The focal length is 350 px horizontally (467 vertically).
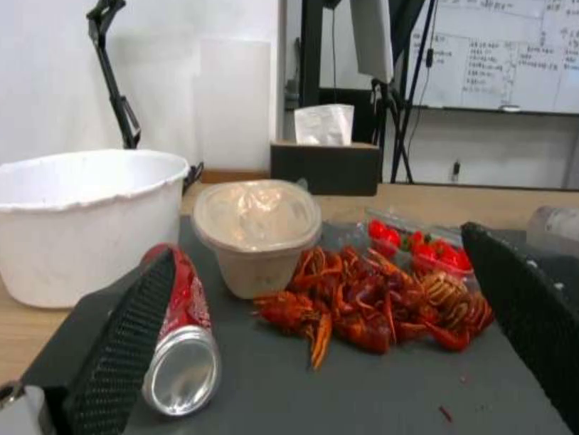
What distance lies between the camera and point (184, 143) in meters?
0.81

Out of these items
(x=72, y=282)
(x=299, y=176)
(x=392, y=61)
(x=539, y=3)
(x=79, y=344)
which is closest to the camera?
(x=79, y=344)

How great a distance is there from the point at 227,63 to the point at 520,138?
2.85 metres

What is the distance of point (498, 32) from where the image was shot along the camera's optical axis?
237.3 centimetres

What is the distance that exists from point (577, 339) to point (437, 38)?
8.701 ft

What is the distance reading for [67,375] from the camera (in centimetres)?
6.8

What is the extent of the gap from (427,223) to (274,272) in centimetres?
36.8

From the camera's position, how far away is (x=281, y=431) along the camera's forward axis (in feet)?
0.80

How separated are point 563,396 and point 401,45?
54.96 inches

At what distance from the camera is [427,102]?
2.46 metres

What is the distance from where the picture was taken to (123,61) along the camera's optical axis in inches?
30.60

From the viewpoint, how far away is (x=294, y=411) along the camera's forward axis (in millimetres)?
258

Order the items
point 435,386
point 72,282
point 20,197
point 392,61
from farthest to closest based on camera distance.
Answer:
point 392,61 > point 20,197 > point 72,282 > point 435,386

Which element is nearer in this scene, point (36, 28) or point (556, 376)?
point (556, 376)

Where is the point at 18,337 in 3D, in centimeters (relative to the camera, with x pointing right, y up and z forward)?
(-25.5, -8.5, 32.0)

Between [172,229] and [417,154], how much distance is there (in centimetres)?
265.2

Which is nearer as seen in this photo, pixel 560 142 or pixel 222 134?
pixel 222 134

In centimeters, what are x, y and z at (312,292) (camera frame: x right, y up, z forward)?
(2.5, -6.0, 37.2)

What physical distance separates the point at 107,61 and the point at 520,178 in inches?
123.18

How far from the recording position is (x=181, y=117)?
2.636 feet

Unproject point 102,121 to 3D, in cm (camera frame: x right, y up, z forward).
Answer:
(-44.1, 16.9, 80.5)

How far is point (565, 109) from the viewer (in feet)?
8.27

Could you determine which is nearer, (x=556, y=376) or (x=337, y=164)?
(x=556, y=376)
